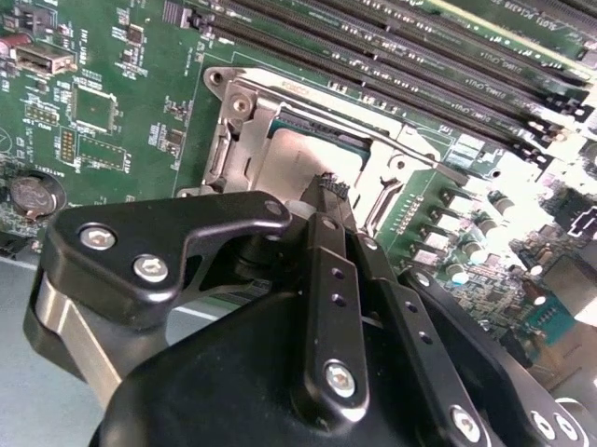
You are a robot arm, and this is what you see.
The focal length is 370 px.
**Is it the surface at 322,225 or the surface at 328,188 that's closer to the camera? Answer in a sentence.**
Between the surface at 322,225 and the surface at 328,188, the lens is nearest to the surface at 322,225.

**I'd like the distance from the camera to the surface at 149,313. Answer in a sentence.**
The distance between the lens and the surface at 149,313 is 0.068 m.

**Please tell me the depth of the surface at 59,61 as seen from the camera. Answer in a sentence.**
In camera coordinates, the surface at 59,61 has a depth of 0.133 m.

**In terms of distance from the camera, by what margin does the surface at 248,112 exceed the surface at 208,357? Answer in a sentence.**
With the surface at 208,357 set to zero depth, the surface at 248,112 sits at 0.081 m.

